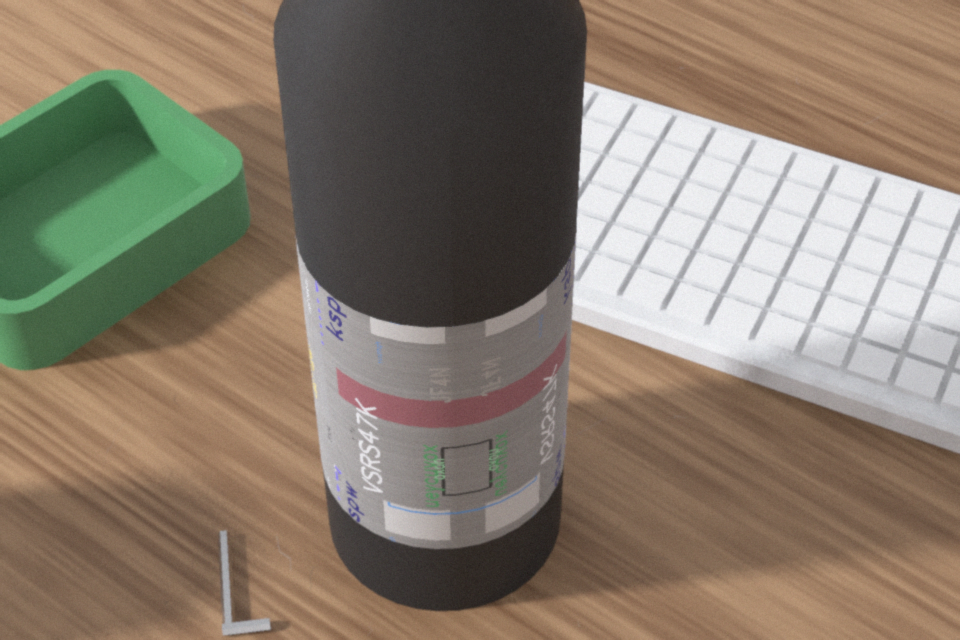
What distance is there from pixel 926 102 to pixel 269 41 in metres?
0.315

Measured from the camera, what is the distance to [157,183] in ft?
2.558

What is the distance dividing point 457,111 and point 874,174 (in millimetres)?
355

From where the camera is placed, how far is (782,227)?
74.0 cm

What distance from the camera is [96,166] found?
30.99 inches

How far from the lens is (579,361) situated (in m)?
0.713

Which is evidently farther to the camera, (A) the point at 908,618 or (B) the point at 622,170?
(B) the point at 622,170

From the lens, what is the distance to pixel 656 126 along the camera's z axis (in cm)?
78.3

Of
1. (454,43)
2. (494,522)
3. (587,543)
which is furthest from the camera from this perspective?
(587,543)

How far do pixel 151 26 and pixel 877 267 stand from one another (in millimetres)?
373

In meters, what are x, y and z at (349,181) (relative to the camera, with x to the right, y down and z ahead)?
(-0.036, -0.038, 0.482)

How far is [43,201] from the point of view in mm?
772

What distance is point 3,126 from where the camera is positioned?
2.488 feet

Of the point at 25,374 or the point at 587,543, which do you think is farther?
the point at 25,374

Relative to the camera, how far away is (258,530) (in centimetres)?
65.8

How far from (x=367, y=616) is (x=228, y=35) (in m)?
0.341

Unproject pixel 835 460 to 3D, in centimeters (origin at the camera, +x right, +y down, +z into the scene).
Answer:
(13.8, 5.5, 67.9)
